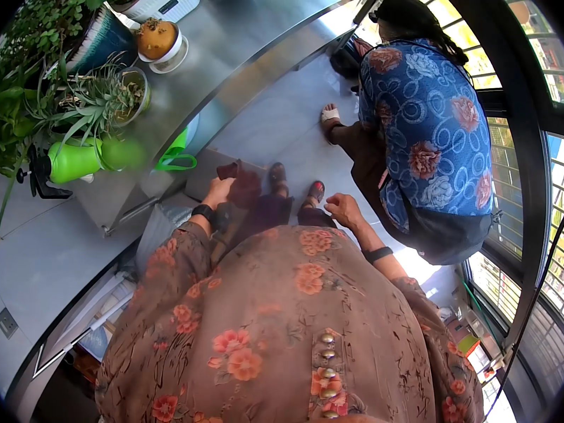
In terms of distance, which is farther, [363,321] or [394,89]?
[394,89]

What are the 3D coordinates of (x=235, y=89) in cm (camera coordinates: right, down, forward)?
(-18.6, -49.5, 76.3)

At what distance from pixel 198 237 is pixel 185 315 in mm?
242

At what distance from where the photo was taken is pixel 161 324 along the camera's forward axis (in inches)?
6.17

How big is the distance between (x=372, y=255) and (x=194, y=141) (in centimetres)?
70.8

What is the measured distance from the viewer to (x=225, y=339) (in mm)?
162

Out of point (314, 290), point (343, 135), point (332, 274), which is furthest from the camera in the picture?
point (343, 135)

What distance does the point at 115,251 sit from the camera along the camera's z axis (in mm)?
803

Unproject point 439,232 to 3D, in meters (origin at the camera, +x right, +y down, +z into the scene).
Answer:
(0.378, 0.048, 0.419)

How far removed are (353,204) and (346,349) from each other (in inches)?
15.26

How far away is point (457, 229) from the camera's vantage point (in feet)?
1.26

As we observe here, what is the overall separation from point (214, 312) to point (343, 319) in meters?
0.13

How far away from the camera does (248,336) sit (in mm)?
169

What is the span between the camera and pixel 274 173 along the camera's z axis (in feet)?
3.98

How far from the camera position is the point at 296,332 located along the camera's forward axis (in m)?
0.18

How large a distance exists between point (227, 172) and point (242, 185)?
0.222 feet

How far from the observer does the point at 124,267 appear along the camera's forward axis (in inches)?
42.20

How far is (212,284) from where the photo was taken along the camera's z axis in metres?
0.22

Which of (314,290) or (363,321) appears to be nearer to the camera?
(363,321)

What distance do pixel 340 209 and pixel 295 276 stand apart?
0.30m

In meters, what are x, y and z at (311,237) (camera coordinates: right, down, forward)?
(0.048, 0.043, 0.354)

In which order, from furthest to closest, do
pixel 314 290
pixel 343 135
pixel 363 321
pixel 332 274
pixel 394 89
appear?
pixel 343 135 > pixel 394 89 > pixel 332 274 > pixel 314 290 > pixel 363 321
